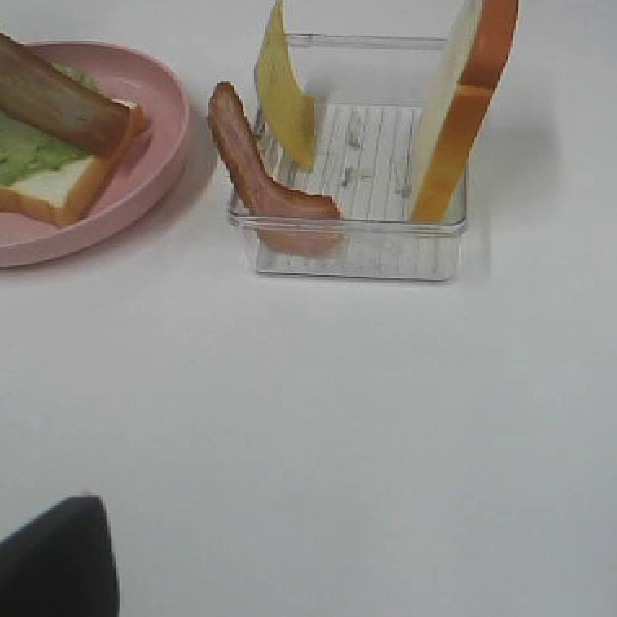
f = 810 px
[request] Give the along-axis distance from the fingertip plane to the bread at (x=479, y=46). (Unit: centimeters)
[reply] About 33.8 centimeters.
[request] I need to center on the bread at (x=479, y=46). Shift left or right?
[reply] Right.
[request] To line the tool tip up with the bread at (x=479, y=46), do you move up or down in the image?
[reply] Up.
